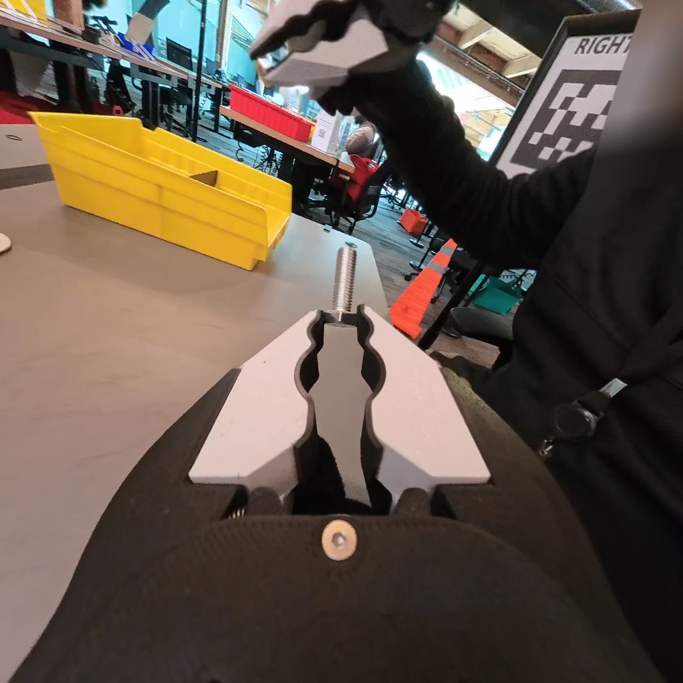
estimated depth of the spot at (478,404) (meters) = 0.081
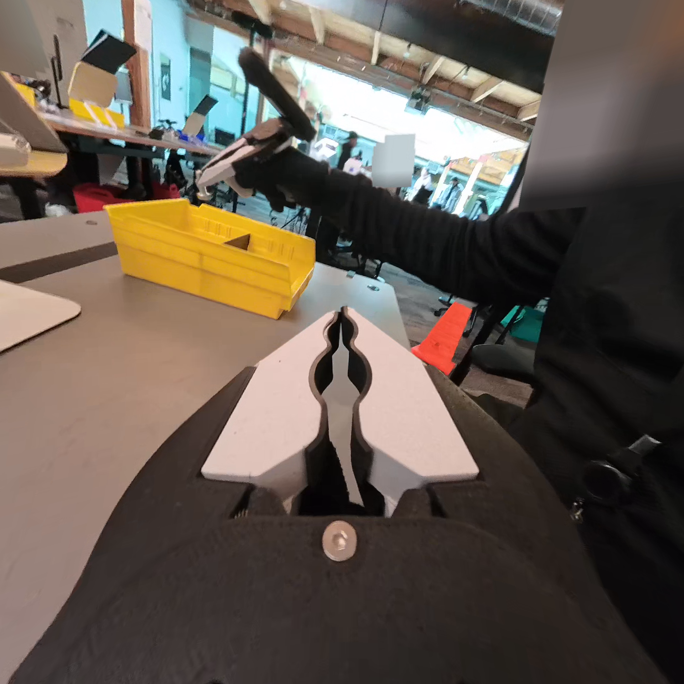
estimated depth of the spot at (122,661) (meters) = 0.038
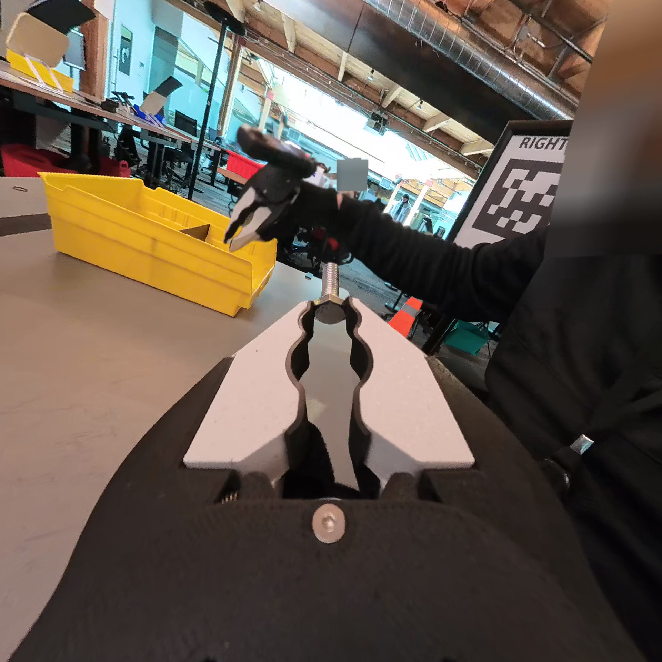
estimated depth of the spot at (154,338) (meters) = 0.339
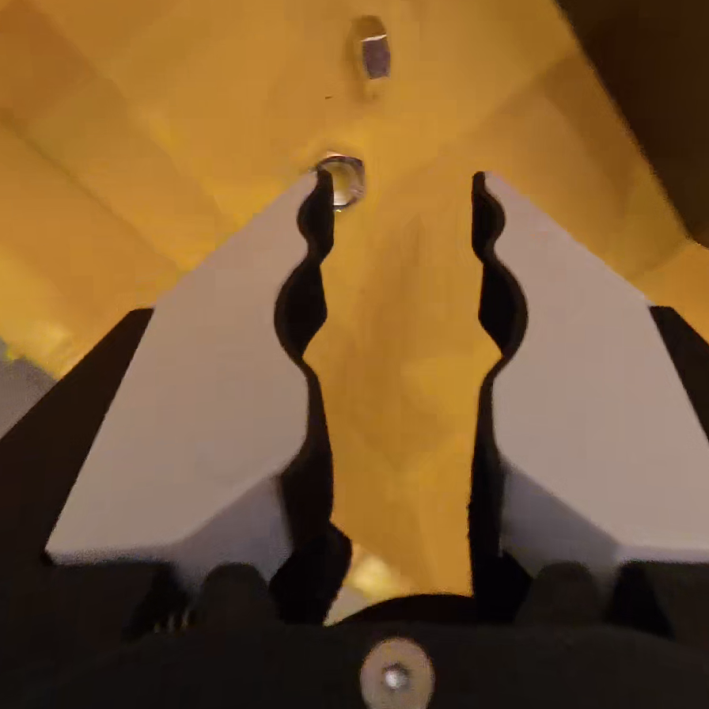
estimated depth of the spot at (72,92) (meters) = 0.156
